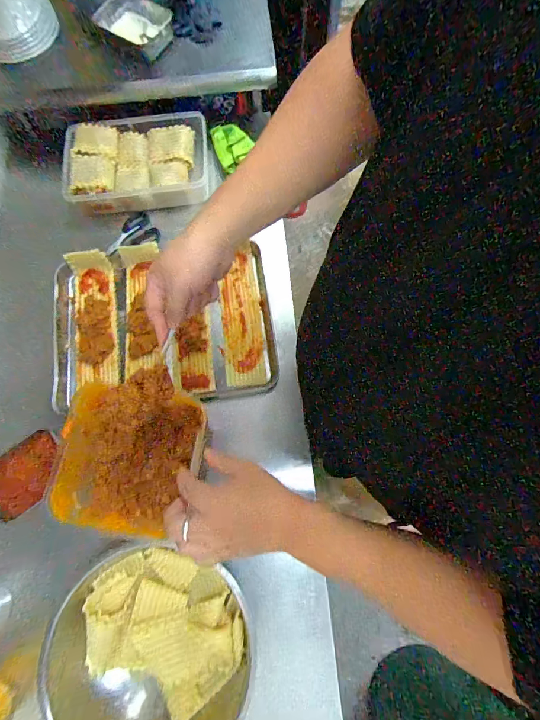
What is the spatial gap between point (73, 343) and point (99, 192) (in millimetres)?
280

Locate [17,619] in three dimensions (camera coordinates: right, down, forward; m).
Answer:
(-0.378, 0.389, 0.524)

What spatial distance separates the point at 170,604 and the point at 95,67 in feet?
3.01

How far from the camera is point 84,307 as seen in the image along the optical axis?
0.63 metres

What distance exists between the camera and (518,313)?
1.134ft

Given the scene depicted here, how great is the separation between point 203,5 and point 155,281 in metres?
0.58

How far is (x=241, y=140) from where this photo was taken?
68.5 centimetres

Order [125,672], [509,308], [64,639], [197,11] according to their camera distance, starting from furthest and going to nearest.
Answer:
[197,11], [64,639], [125,672], [509,308]

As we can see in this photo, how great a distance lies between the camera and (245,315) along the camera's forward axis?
653mm

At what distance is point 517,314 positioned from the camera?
0.35 metres

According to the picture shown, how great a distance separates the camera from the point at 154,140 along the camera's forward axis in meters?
0.68

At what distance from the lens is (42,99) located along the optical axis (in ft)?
2.15

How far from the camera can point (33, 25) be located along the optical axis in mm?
632

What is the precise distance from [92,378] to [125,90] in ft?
1.74

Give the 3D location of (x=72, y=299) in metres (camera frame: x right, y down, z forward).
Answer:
(-0.370, -0.114, 0.656)

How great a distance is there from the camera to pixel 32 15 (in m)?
0.62

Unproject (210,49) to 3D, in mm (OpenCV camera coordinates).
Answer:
(-113, -589, 664)

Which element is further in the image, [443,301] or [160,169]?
[160,169]

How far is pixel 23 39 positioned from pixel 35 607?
0.98 meters

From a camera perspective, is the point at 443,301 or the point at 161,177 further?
the point at 161,177

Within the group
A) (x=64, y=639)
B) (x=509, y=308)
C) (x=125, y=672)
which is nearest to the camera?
(x=509, y=308)

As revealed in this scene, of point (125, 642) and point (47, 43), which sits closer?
point (125, 642)

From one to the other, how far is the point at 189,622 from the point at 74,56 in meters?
0.95
